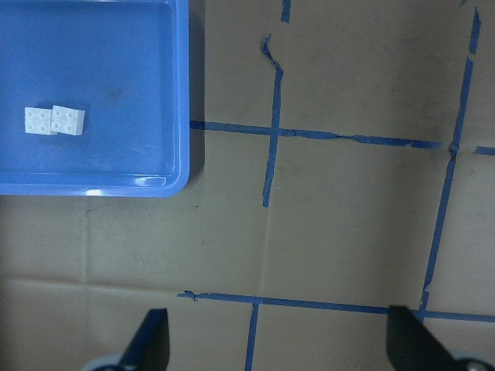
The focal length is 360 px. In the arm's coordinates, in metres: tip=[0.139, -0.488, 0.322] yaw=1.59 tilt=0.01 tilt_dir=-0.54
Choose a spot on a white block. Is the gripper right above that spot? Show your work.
White block: pixel (67, 120)
Spot straight below the gripper: (260, 198)
Offset right in the picture ~ -0.239 m
Offset up in the picture ~ 0.111 m
Picture right, in the arm's axes = (cos(yaw), sin(yaw)) = (cos(1.59), sin(1.59)) = (-0.019, 1.000)
Picture up, in the arm's axes = (-sin(yaw), cos(yaw)) = (-1.000, -0.019)
Move = offset right * picture right + offset up * picture up = -0.239 * (-0.019, 1.000) + 0.111 * (-1.000, -0.019) = (-0.106, -0.241) m
Goal = tip + move = (0.139, -0.488) + (-0.106, -0.241) = (0.033, -0.729) m
Distance to move = sqrt((-0.106)**2 + (-0.241)**2) = 0.263 m
Lined up (within 0.02 m)? 0.263 >= 0.02, so no
